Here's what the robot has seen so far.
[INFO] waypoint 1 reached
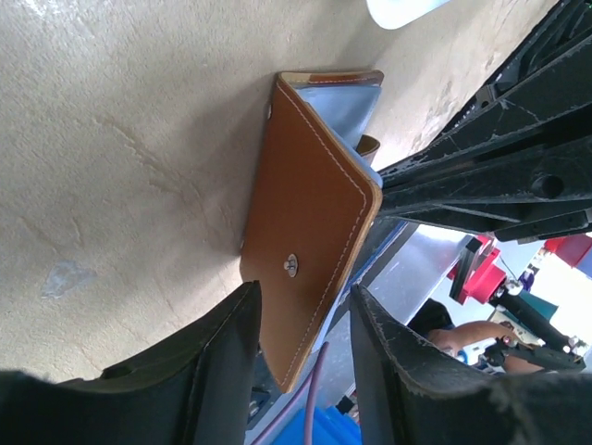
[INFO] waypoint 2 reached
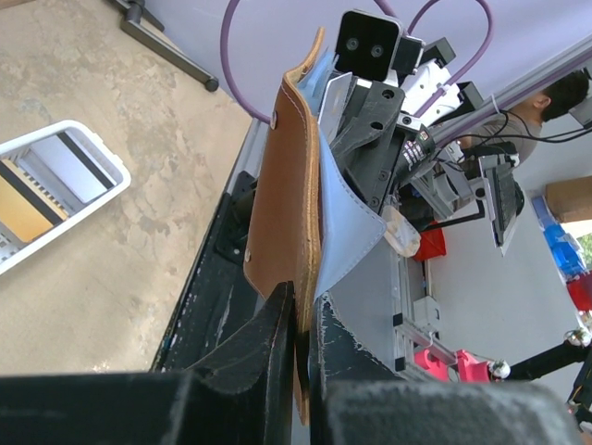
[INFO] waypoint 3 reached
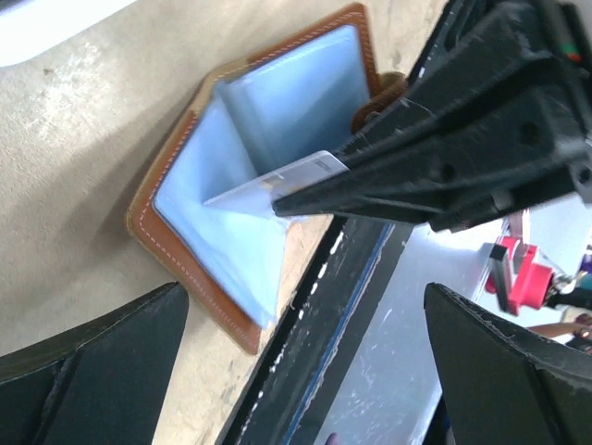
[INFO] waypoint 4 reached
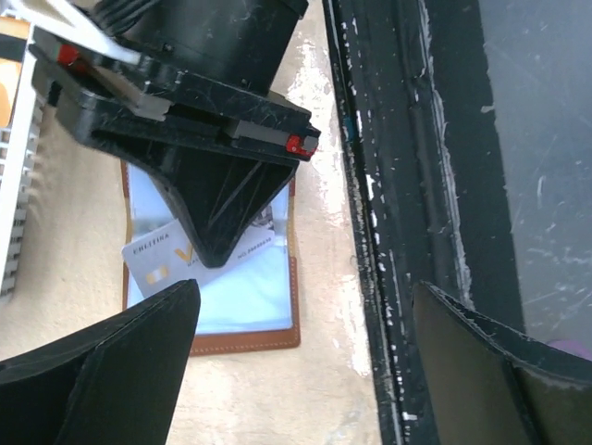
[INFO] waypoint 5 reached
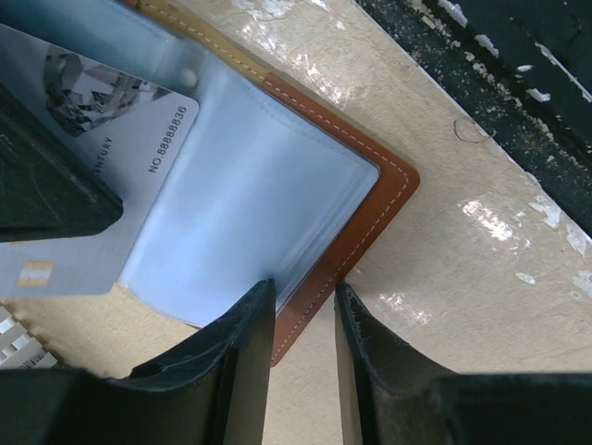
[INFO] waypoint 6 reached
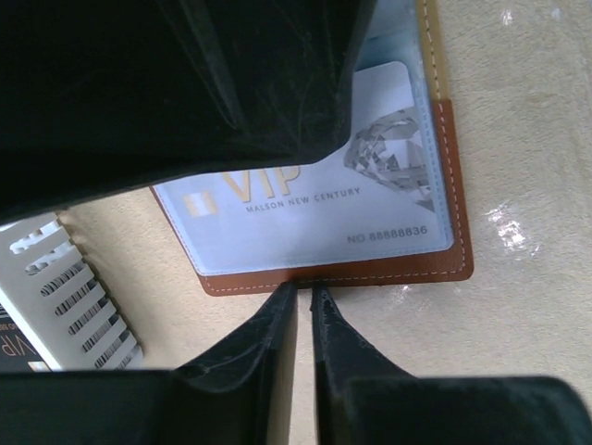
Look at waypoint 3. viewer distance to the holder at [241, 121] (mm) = 178
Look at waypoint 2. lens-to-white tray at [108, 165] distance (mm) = 531
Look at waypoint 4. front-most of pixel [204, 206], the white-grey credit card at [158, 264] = pixel [204, 206]
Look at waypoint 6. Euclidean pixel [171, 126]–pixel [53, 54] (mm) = 18
